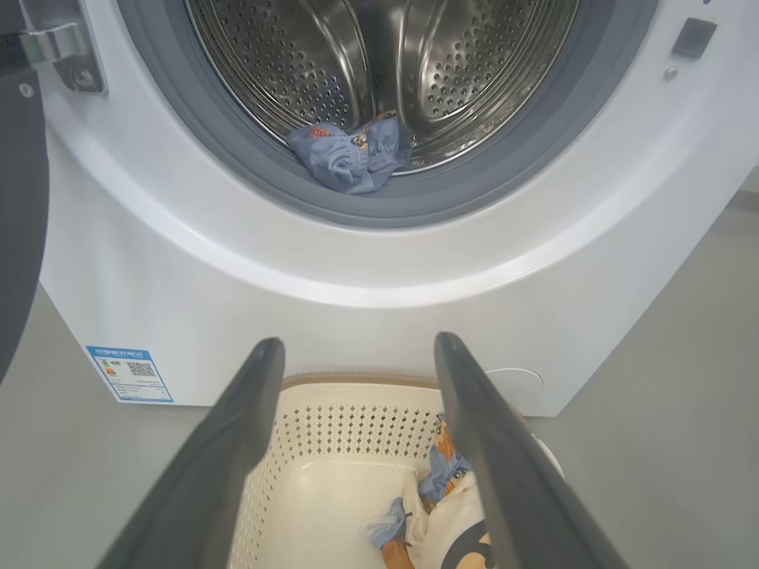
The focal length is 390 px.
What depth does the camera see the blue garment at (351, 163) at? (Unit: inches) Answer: about 12.8 in
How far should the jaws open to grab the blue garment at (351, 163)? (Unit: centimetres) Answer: about 5.4 cm
